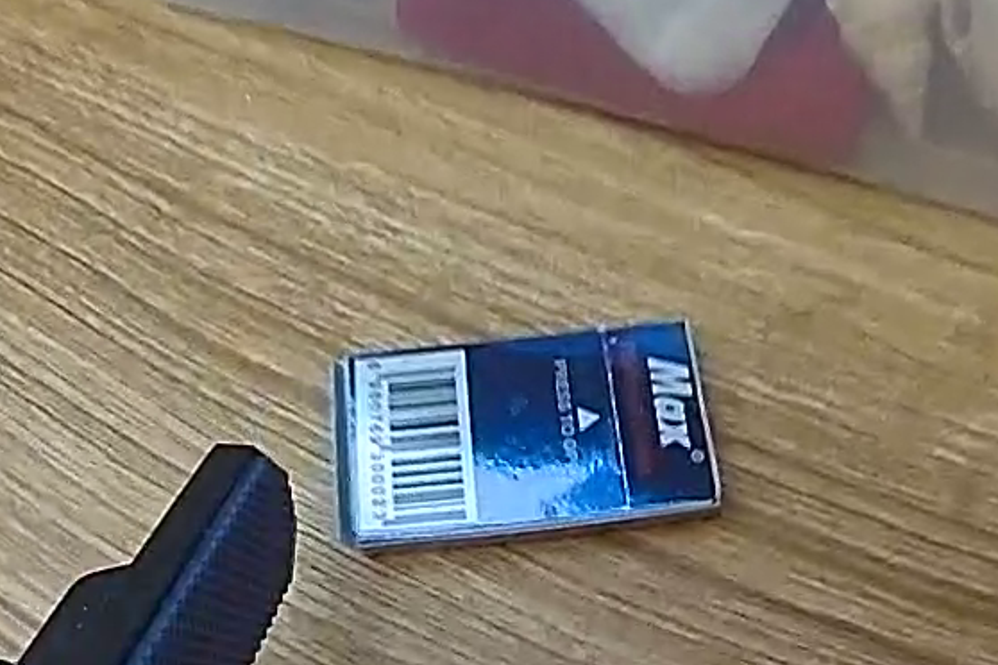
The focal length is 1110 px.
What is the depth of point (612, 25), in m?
0.16
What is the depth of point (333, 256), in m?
0.16
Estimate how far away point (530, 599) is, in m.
0.13
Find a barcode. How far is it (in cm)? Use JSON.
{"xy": [426, 442], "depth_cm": 13.6}
